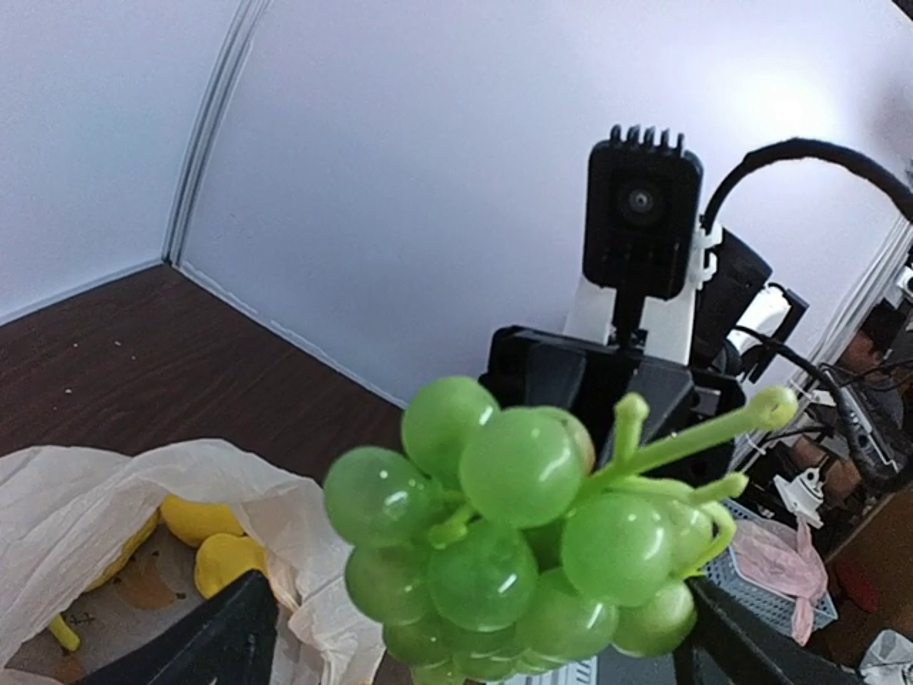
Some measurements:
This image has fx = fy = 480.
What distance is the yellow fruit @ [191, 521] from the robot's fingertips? 35.7 centimetres
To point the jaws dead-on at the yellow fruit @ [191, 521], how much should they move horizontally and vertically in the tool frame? left 23.8 centimetres; down 18.3 centimetres
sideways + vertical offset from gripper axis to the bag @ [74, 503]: left 22.2 centimetres; down 6.9 centimetres
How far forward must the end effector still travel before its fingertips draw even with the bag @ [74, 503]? 8.1 centimetres
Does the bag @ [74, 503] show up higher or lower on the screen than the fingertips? higher
